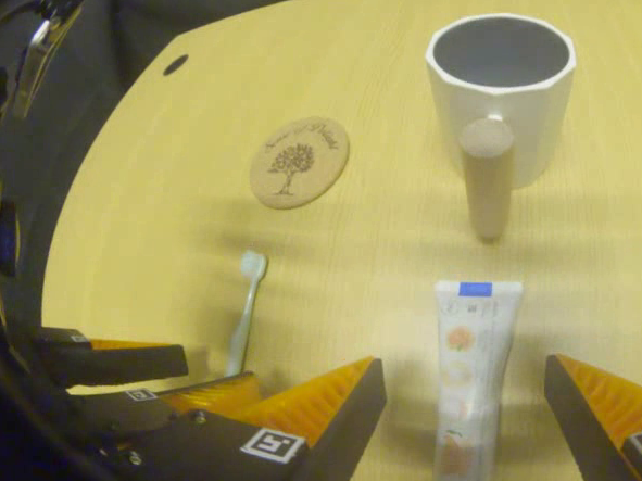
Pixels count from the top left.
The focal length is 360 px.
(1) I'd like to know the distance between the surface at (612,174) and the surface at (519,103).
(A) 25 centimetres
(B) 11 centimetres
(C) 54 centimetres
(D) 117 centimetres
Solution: (B)
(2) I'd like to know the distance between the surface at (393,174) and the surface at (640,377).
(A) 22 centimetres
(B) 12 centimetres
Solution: (A)
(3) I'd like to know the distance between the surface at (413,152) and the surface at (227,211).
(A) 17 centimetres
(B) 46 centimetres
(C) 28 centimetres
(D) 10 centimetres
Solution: (A)
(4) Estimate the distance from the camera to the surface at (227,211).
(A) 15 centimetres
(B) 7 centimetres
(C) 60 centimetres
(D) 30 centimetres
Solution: (D)
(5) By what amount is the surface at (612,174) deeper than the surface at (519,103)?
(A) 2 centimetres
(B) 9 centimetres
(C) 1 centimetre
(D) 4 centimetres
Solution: (D)
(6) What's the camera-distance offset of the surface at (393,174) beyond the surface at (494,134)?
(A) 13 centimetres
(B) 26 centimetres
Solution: (A)
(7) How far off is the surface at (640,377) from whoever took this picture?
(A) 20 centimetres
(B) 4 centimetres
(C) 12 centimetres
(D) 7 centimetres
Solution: (C)
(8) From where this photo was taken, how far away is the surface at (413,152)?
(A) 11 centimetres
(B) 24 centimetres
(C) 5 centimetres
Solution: (B)
